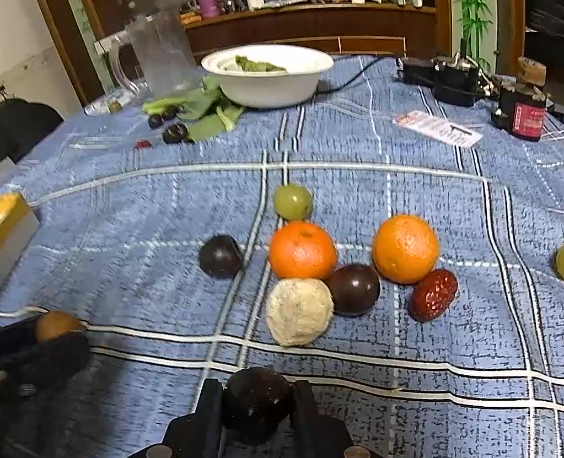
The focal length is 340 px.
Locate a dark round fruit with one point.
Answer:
(257, 409)

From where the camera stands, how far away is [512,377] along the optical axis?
120 mm

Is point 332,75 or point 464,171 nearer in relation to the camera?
point 464,171

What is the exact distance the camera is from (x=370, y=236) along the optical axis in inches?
7.90

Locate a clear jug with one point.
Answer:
(161,52)

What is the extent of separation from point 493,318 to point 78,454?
220mm

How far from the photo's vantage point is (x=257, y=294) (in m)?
0.178

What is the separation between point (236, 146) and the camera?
298 mm

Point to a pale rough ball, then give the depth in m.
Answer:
(299, 310), 0.144 m

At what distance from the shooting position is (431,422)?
11.3 centimetres

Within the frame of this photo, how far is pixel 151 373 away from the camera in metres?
0.147

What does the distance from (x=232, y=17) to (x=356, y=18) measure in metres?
0.383

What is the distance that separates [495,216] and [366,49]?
92.8 cm

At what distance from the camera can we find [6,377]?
80 millimetres

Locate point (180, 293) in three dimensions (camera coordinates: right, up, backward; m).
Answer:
(-0.059, -0.036, -0.187)

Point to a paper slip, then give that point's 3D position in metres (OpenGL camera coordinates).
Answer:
(436, 129), at (0.156, 0.107, -0.310)

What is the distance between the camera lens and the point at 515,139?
28.8cm

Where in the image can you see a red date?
(434, 294)

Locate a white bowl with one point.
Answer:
(268,71)

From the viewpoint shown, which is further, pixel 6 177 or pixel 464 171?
pixel 6 177

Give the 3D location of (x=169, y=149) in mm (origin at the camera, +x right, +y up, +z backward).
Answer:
(-103, 79, -302)

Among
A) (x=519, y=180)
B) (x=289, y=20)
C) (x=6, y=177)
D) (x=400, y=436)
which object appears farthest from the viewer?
(x=289, y=20)

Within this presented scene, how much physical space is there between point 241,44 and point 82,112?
623mm
